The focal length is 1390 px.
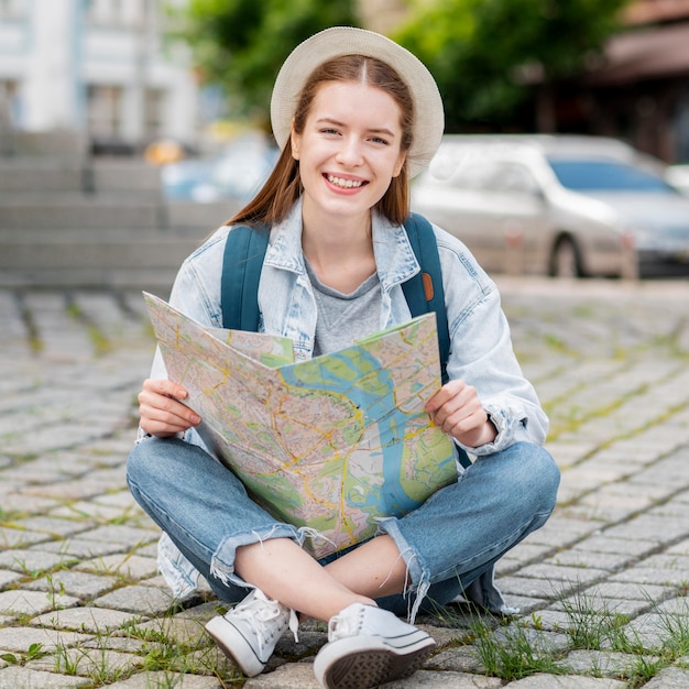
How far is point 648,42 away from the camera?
24609mm

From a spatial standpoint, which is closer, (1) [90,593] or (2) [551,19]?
(1) [90,593]

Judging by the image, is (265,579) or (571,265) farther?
(571,265)

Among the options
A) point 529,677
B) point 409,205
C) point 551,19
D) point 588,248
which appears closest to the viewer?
point 529,677

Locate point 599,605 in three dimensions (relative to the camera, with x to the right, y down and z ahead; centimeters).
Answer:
(62, 63, 336)

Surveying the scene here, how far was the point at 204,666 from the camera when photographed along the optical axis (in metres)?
2.89

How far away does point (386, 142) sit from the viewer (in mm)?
3156

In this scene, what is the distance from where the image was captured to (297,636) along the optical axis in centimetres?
308

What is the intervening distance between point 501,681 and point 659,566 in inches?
45.4

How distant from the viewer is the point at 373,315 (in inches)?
127

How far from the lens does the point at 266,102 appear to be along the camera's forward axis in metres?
30.9

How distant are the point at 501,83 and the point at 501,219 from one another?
410 inches

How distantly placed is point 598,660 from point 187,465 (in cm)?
96

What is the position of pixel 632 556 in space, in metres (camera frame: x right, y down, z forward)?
(0.82, 0.60, 3.93)

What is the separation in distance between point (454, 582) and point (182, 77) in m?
41.2

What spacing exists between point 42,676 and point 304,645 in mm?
577

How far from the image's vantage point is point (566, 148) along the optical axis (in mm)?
14781

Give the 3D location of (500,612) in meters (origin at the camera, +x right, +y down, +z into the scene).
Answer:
(0.36, 0.63, 3.25)

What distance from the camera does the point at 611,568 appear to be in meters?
3.80

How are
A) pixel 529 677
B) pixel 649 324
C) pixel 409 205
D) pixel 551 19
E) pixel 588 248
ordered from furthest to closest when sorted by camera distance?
pixel 551 19, pixel 588 248, pixel 649 324, pixel 409 205, pixel 529 677

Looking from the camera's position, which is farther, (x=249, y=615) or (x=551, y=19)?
(x=551, y=19)

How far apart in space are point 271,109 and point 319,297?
48cm

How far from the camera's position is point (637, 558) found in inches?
154
